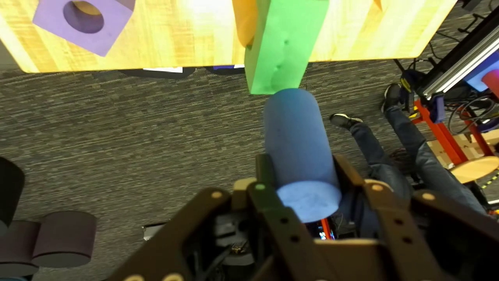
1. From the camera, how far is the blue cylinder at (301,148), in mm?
157 mm.
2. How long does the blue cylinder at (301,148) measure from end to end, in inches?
3.4 in.
